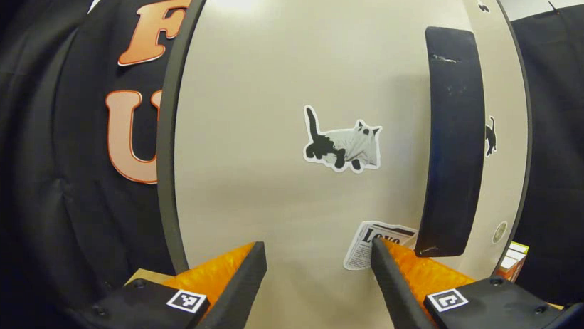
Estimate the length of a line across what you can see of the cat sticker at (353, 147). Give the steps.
Actual span: about 5.1 cm
Opposite edges: (308, 135), (380, 154)
Apparent span = sqrt((380 - 308)^2 + (154 - 135)^2) = 74 px
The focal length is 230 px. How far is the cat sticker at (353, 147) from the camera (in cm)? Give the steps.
Depth = focal length * actual span / apparent span = 230 * 5.1 / 74 = 15.9 cm
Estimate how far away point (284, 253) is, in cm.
14.3
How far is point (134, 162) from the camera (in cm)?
50.8
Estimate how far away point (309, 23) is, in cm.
14.9
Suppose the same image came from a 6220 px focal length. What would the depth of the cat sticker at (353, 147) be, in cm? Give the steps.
Depth = focal length * actual span / apparent span = 6220 * 5.1 / 74 = 428.7 cm
